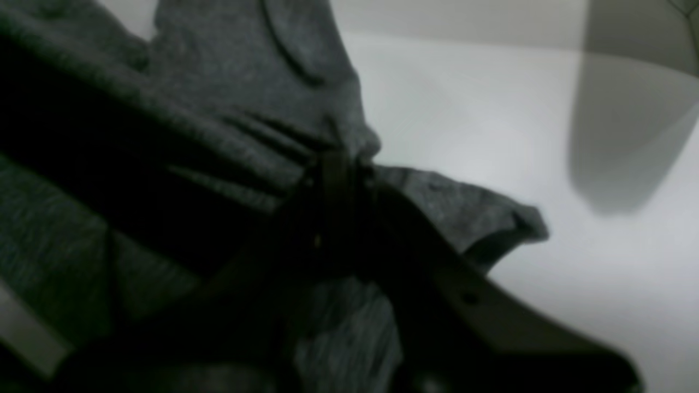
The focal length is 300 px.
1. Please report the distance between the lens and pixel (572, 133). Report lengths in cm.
Approximately 23.7 cm.
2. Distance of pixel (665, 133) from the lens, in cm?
Roughly 24.7 cm.
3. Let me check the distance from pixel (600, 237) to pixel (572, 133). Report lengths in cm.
The distance is about 8.3 cm.
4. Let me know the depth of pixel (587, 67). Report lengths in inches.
10.2 in or so.
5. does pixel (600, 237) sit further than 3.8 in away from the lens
Yes
